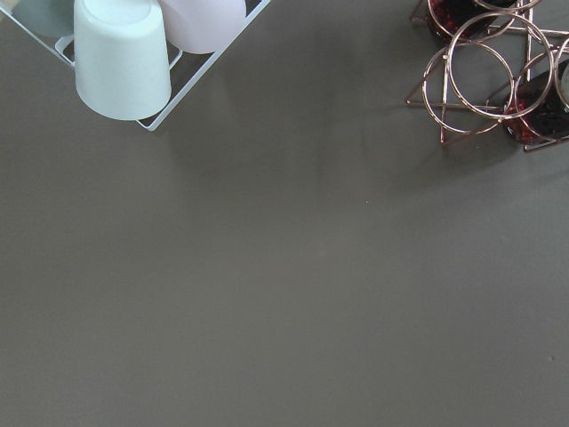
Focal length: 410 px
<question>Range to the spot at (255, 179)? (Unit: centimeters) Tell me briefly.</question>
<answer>43.8 centimeters from the camera.</answer>
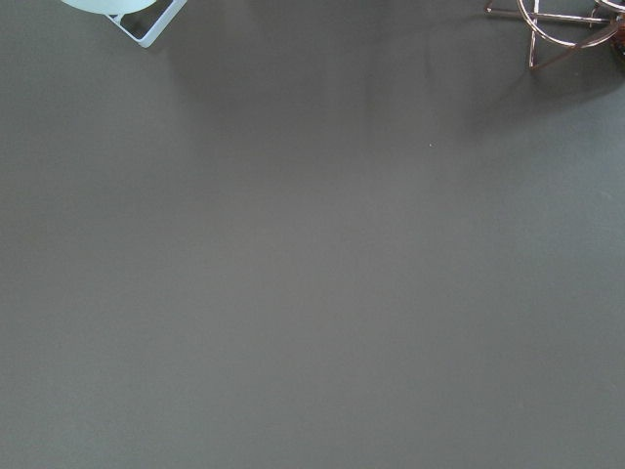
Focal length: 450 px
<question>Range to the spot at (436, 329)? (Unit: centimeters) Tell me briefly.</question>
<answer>37.9 centimeters from the camera.</answer>
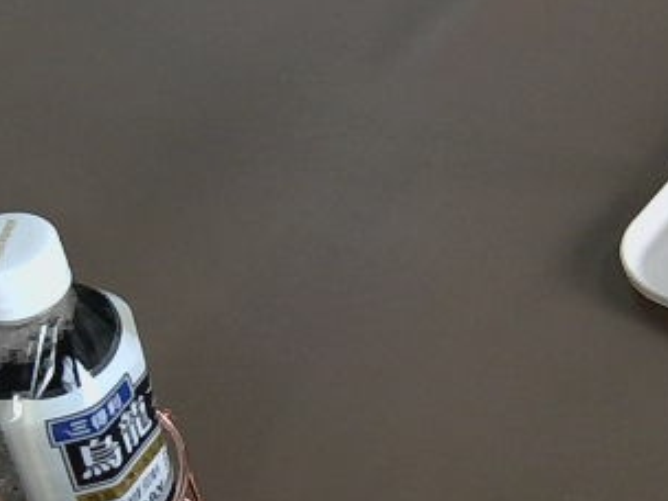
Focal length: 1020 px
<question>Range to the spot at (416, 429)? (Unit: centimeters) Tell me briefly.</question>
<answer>46.6 centimeters from the camera.</answer>
